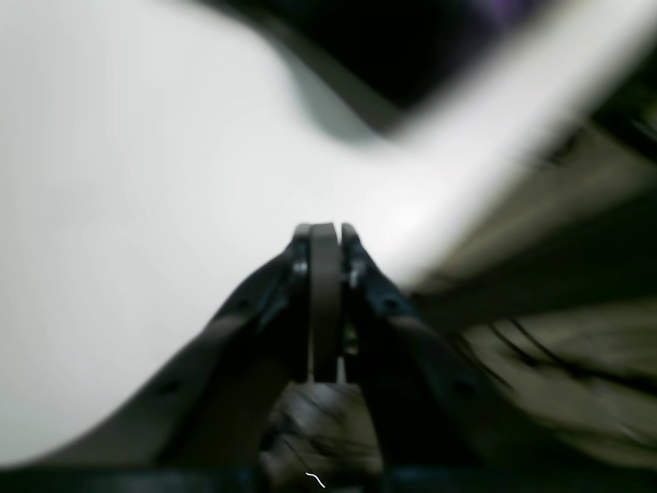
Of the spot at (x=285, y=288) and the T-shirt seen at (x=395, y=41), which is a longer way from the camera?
The T-shirt seen at (x=395, y=41).

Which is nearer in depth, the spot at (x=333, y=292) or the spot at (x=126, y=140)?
The spot at (x=333, y=292).

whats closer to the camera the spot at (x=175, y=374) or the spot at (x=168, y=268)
The spot at (x=175, y=374).

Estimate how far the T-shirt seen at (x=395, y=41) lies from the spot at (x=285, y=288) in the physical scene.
4.6 inches.

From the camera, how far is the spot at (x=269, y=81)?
5.9 inches.

